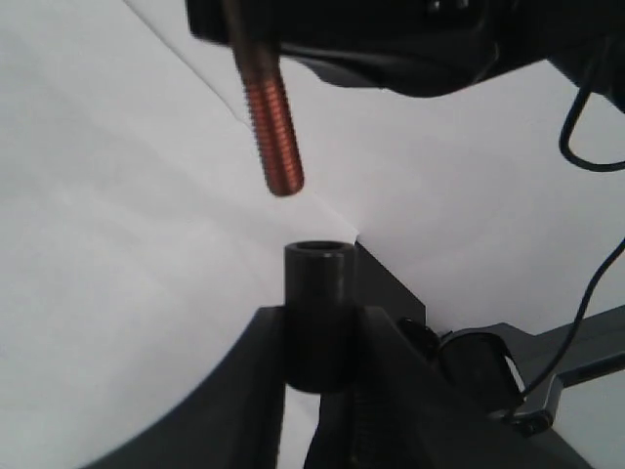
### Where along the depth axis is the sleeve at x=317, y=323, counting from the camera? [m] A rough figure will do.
0.11 m

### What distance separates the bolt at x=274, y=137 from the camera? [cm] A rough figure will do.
11 cm

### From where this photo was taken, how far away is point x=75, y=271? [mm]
371 mm

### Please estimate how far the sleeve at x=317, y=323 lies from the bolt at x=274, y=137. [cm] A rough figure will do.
4 cm

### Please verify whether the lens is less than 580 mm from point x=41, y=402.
yes

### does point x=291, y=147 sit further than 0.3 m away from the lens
no

